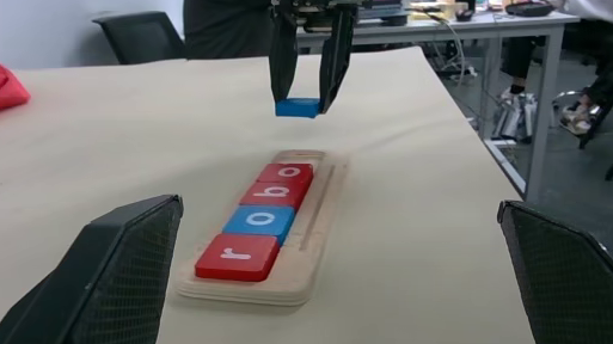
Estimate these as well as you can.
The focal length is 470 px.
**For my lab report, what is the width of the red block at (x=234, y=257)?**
3.1 centimetres

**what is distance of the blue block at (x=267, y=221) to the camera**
22.4 centimetres

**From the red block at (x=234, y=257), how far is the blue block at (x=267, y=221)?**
3.1 centimetres

